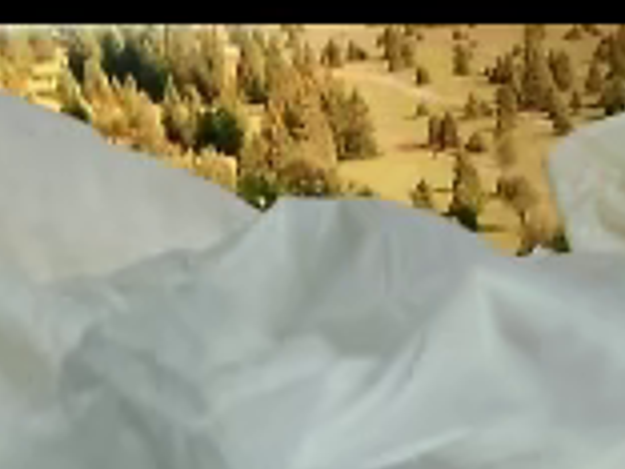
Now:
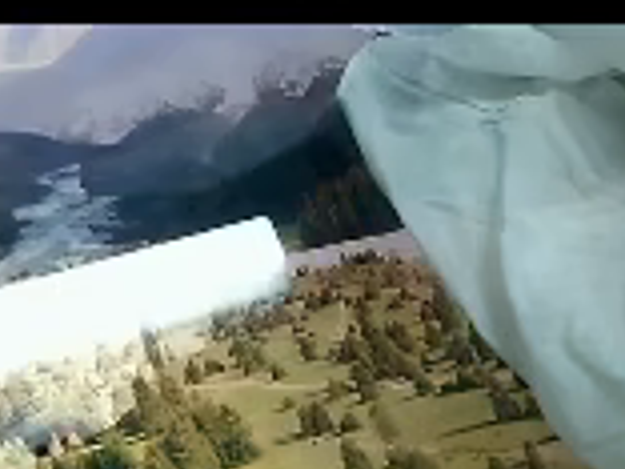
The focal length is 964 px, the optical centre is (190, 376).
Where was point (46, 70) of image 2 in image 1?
out of view
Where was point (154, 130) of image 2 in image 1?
out of view
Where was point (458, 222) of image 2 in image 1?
out of view
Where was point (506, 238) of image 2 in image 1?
out of view
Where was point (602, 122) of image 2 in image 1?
out of view
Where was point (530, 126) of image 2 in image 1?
out of view
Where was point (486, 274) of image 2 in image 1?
out of view
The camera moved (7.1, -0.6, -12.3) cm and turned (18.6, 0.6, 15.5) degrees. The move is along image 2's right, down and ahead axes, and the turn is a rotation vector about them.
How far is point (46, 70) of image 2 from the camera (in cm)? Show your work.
Match in image 1: out of view, so can't triangulate
Depth: about 67.6 cm
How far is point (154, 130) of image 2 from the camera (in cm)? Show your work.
Match in image 1: out of view, so can't triangulate
Depth: about 69.5 cm
